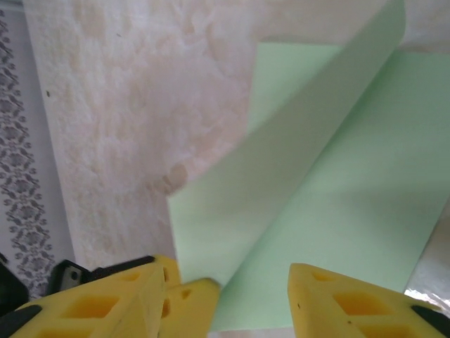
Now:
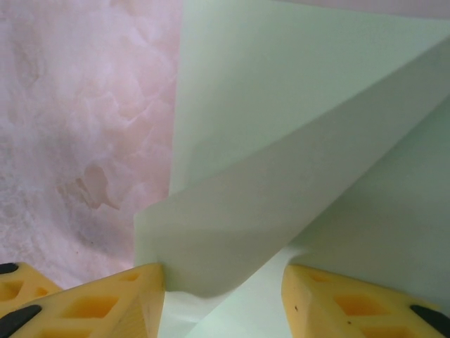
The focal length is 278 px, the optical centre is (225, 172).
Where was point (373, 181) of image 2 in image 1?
[363, 149]
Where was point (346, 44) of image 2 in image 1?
[342, 69]
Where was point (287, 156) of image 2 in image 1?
[310, 139]
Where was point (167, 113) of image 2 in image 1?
[235, 120]
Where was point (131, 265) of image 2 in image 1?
[199, 241]
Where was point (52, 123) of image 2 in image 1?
[150, 136]
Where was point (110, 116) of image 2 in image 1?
[194, 126]
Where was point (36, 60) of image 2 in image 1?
[145, 93]
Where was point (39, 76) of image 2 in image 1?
[145, 103]
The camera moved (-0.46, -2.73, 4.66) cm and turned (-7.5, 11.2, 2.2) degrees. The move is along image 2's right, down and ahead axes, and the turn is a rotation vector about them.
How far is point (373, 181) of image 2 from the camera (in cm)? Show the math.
In image 1: (363, 149)
Lens distortion: small
Without the rotation = (363, 149) rotated by (7.5, -11.2, -2.2) degrees = (301, 111)
Parallax in x = 301 - 373 = -72 px
Pixels from centre = 301 - 225 = 76 px
Depth = (focal length * move right - pixels from centre * move ahead) / parallax = (278 * (-0.46) - 76 * 4.66) / (-72) = (-127.88 - 354.16) / (-72) = -482.04 / (-72) = 6.7 cm
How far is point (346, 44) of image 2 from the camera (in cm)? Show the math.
In image 1: (342, 69)
Lens distortion: small
Without the rotation = (342, 69) rotated by (7.5, -11.2, -2.2) degrees = (282, 30)
Parallax in x = 282 - 346 = -64 px
Pixels from centre = 282 - 225 = 57 px
Depth = (focal length * move right - pixels from centre * move ahead) / parallax = (278 * (-0.46) - 57 * 4.66) / (-64) = (-127.88 - 265.62) / (-64) = -393.5 / (-64) = 6.1 cm
